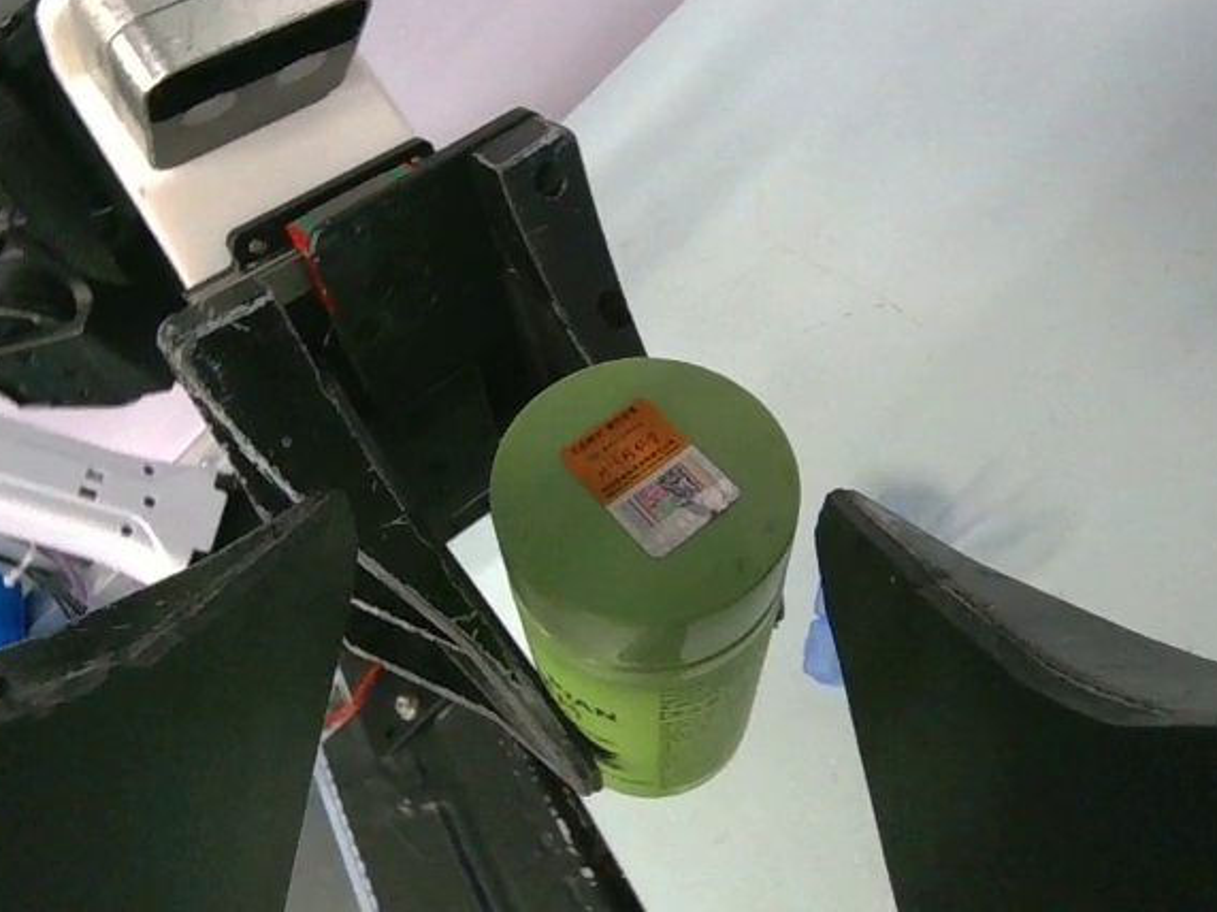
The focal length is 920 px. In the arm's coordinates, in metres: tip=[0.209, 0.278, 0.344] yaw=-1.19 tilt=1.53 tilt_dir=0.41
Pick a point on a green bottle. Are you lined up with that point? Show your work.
Green bottle: at (646, 476)
Going straight down, the gripper lands at: (586, 509)
Offset right in the picture ~ 0.012 m
Offset up in the picture ~ 0.001 m
Picture right, in the arm's axes = (cos(yaw), sin(yaw)) = (cos(-1.19), sin(-1.19)) = (0.372, -0.928)
Picture up, in the arm's axes = (-sin(yaw), cos(yaw)) = (0.928, 0.372)
Move = offset right * picture right + offset up * picture up = 0.012 * (0.372, -0.928) + 0.001 * (0.928, 0.372) = (0.005, -0.011) m
Goal = tip + move = (0.209, 0.278) + (0.005, -0.011) = (0.214, 0.267) m
Distance to move = sqrt(0.005**2 + (-0.011)**2) = 0.012 m
Lined up (within 0.02 m)? 0.012 < 0.02, so yes
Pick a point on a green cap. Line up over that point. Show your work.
Green cap: at (640, 612)
Going straight down, the gripper lands at: (586, 509)
Offset right in the picture ~ 0.010 m
Offset up in the picture ~ -0.021 m
Picture right, in the arm's axes = (cos(yaw), sin(yaw)) = (cos(-1.19), sin(-1.19)) = (0.372, -0.928)
Picture up, in the arm's axes = (-sin(yaw), cos(yaw)) = (0.928, 0.372)
Move = offset right * picture right + offset up * picture up = 0.010 * (0.372, -0.928) + (-0.021) * (0.928, 0.372) = (-0.016, -0.017) m
Goal = tip + move = (0.209, 0.278) + (-0.016, -0.017) = (0.193, 0.261) m
Distance to move = sqrt((-0.016)**2 + (-0.017)**2) = 0.023 m
Lined up already (within 0.02 m)? 0.023 >= 0.02, so no
